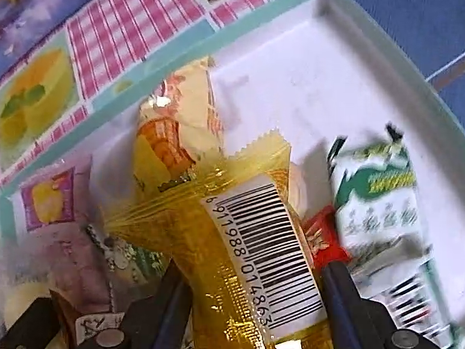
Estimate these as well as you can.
* **the barcode label at (x=264, y=288) max extent:** 2 inches
